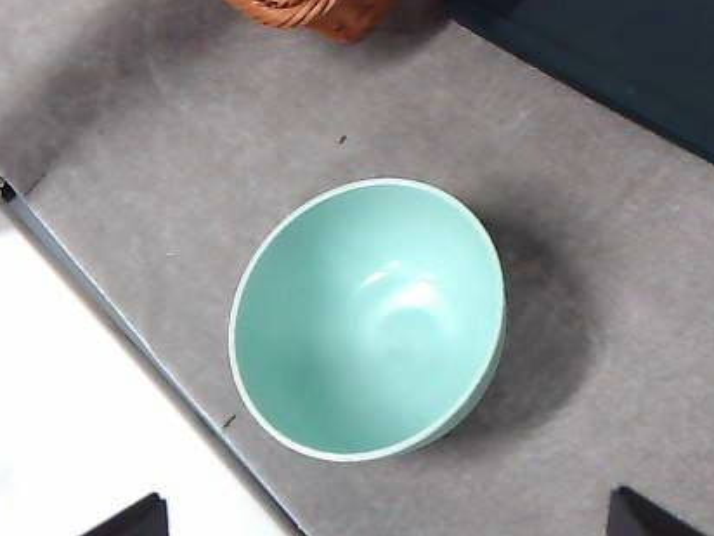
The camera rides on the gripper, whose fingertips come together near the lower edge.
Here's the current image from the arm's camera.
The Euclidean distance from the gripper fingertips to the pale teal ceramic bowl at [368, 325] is 249 millimeters.
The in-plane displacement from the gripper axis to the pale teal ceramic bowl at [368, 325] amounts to 10 millimeters left and 61 millimeters down.
